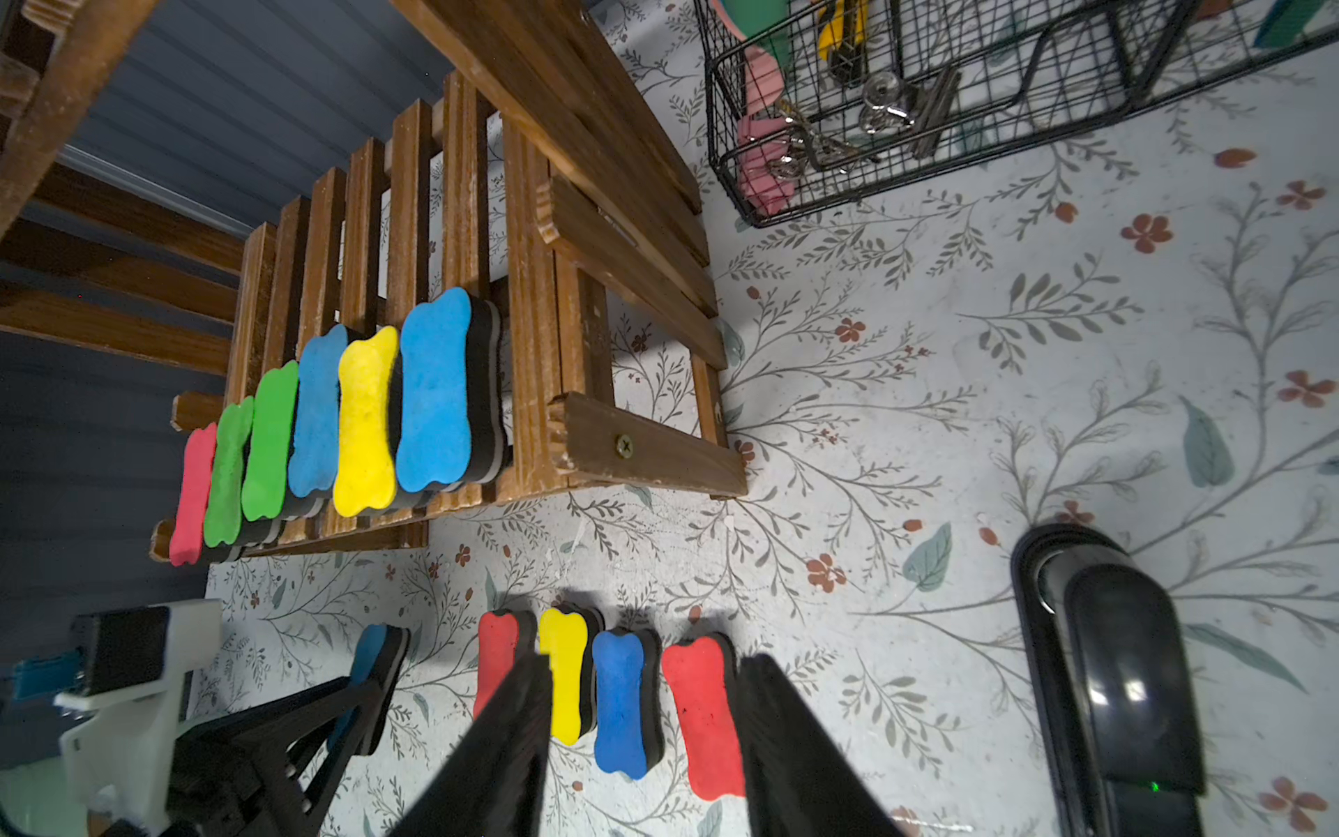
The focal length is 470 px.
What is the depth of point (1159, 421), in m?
0.20
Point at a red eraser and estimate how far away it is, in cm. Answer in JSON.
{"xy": [699, 664], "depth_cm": 25.9}
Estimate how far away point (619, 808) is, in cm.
28.6
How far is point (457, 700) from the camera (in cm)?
36.4
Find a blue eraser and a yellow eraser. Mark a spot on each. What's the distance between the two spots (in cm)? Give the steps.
Blue eraser: at (630, 745), depth ≈ 26.9 cm
Yellow eraser: at (365, 478), depth ≈ 18.7 cm
Offset in the image plane ≈ 18.5 cm
Depth offset = 26.9 - 18.7 = 8.2 cm
Total distance = √(offset in the image plane² + depth offset²) = √(18.5² + 8.2²) = 20.2 cm
